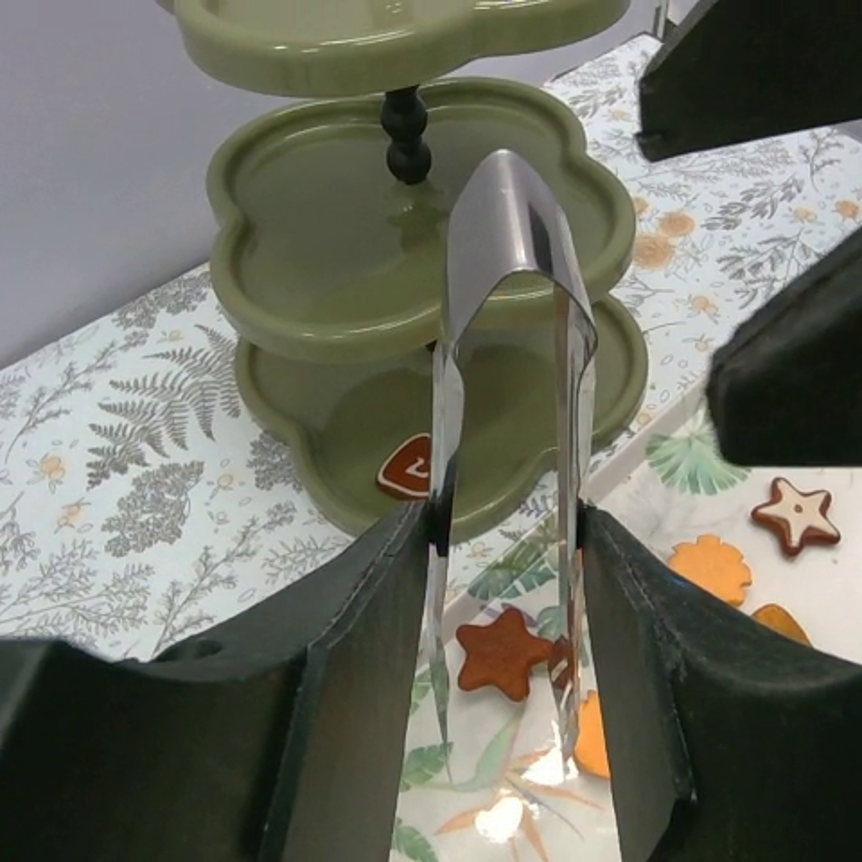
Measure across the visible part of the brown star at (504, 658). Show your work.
True size ≈ 4.6 cm
Edges: (504, 609), (504, 694)
Size in the image = 694 − 609 = 85 px
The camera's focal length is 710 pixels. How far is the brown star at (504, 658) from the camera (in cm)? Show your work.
Depth = focal length × true size / size in the image = 710 × 4.6 / 85 = 38.4 cm
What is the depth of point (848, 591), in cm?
38.7
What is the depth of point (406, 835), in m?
0.33
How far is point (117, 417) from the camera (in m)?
0.48
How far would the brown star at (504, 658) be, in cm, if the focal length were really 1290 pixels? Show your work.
Depth = focal length × true size / size in the image = 1290 × 4.6 / 85 = 69.8 cm
